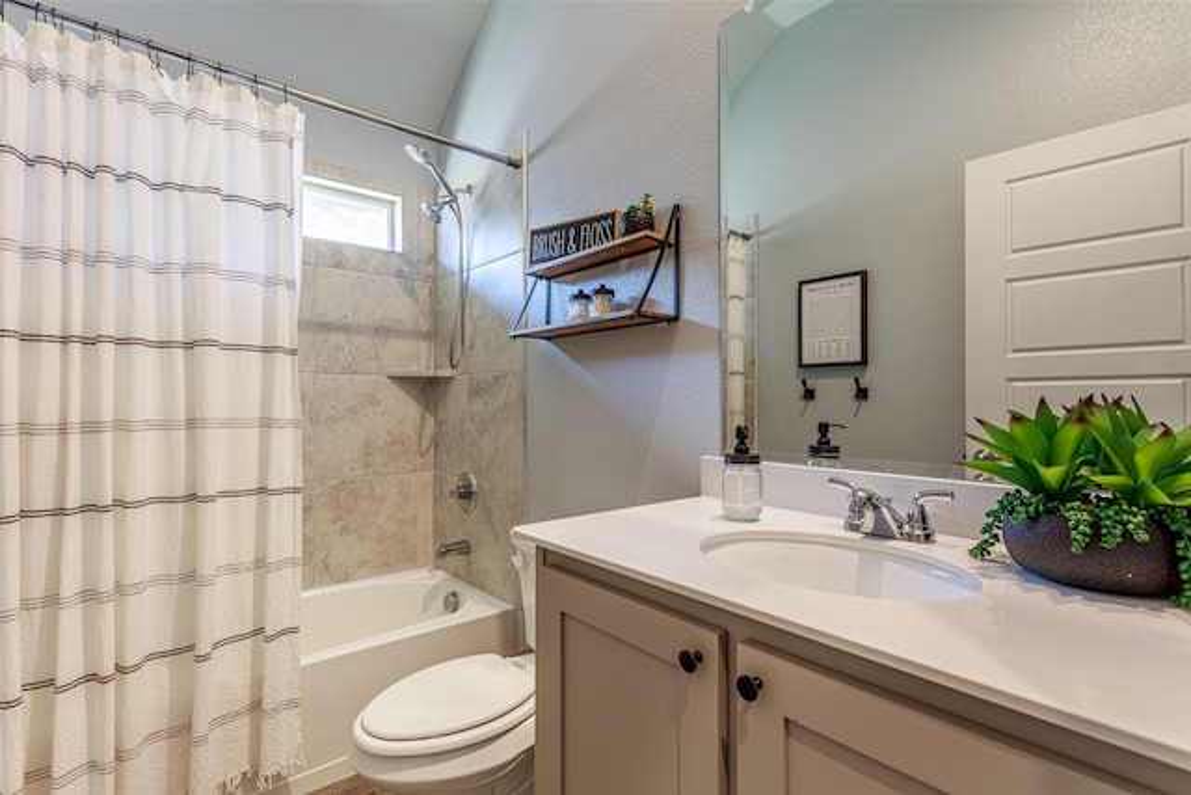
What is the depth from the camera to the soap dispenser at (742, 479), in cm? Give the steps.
Edges: (742, 424), (742, 522)
True span across the view ≈ 20.1 cm
Span in pixels = 522 - 424 = 98 px
Focal length ≈ 550 px
Depth = focal length * true span / span in pixels = 550 * 20.1 / 98 = 112.8 cm
